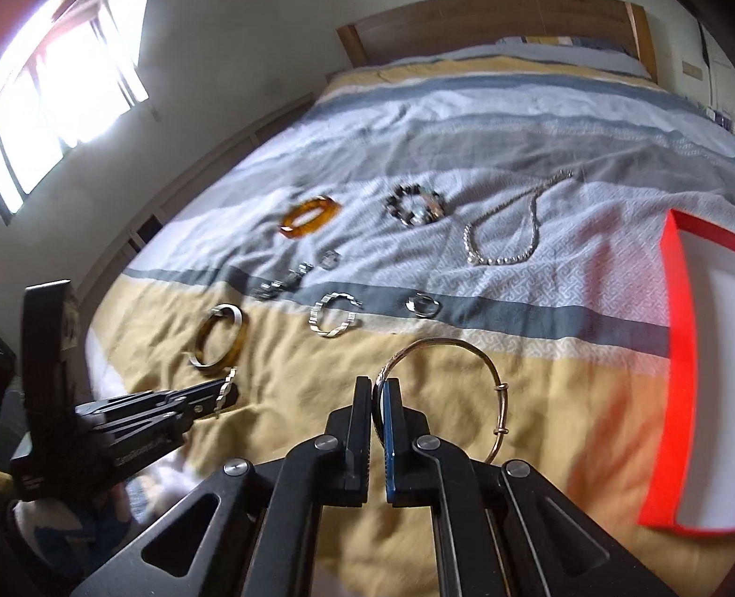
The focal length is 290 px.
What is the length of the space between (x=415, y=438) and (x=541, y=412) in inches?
3.44

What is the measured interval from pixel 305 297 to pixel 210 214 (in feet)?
1.519

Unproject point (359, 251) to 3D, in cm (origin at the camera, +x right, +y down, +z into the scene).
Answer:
(-0.7, -4.2, 25.7)

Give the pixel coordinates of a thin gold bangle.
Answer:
(464, 348)

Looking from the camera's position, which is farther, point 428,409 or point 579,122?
point 579,122

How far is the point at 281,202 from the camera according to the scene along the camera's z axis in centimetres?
40.0

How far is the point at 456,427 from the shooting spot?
135mm

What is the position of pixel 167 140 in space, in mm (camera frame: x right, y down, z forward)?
(-1018, -813, 1046)

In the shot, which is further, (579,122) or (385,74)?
(385,74)

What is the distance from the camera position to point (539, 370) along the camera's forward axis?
13.5 cm

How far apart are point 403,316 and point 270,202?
33.7 centimetres

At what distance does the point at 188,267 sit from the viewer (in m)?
0.401

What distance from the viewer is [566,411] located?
0.370ft

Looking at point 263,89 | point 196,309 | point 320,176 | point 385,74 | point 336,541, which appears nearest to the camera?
point 336,541

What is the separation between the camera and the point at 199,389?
0.163 metres

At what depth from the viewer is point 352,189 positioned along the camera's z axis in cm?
35.4

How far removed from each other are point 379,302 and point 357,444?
13.8 centimetres

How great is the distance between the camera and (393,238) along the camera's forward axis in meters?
0.252
